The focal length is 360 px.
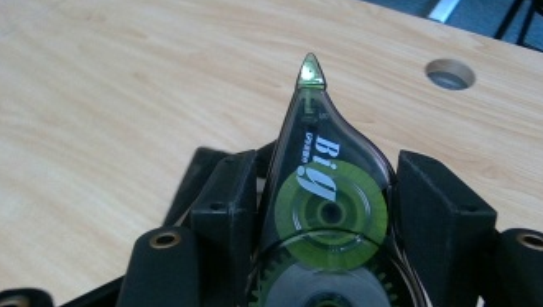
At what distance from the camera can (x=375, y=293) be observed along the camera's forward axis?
2.95 inches

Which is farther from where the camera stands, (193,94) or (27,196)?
(193,94)

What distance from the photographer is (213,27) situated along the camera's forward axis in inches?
16.85

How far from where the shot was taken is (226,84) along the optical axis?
363 mm

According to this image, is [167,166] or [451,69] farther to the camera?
[451,69]

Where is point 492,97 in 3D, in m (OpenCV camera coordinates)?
(0.213, -0.054, 0.333)

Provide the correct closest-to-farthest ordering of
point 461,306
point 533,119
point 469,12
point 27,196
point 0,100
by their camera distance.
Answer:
point 461,306
point 27,196
point 533,119
point 0,100
point 469,12

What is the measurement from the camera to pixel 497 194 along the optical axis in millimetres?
267

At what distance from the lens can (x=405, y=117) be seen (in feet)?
1.060

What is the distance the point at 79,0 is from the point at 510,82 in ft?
1.710

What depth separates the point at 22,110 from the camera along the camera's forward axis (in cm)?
35.5

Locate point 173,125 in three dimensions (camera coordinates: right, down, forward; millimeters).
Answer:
(-88, -25, 332)

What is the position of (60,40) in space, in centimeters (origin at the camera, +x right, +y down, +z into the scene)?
(-24.2, -13.0, 42.6)

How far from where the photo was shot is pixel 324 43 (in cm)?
39.8

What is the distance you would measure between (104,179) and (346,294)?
10.65 inches

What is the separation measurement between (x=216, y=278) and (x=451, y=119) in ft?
1.007

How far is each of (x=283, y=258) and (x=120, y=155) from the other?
270 mm

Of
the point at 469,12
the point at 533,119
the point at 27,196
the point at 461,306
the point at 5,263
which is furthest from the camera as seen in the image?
the point at 469,12

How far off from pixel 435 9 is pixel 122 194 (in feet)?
5.416

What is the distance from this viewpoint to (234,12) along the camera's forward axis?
1.463 feet

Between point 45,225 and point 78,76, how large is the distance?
6.93 inches

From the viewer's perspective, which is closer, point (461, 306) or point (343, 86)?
point (461, 306)

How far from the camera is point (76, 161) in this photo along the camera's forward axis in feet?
1.021
